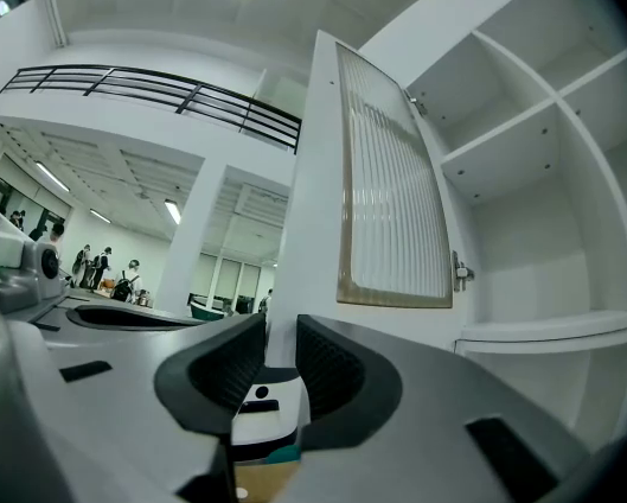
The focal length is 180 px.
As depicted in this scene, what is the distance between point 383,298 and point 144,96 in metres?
3.03

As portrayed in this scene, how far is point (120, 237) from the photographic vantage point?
3.09m

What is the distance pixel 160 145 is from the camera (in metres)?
1.12

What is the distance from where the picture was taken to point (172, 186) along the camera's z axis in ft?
7.08

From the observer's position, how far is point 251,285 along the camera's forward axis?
235.73 inches

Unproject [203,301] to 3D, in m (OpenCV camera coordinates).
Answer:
(-3.382, 1.667, 4.920)

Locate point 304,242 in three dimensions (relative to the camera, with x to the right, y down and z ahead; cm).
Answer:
(-0.7, -0.6, 13.2)

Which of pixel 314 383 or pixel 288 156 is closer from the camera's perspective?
pixel 314 383

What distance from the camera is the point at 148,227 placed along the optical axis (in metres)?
3.35

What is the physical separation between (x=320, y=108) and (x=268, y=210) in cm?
251.9

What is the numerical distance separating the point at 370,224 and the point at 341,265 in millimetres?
51

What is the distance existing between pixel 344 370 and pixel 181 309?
148.3 cm

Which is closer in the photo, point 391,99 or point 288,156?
point 391,99

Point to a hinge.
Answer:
[459, 274]

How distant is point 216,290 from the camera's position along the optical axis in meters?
5.31

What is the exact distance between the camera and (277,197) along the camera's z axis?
2.22m

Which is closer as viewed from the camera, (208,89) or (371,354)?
(371,354)

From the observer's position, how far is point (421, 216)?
0.22 meters
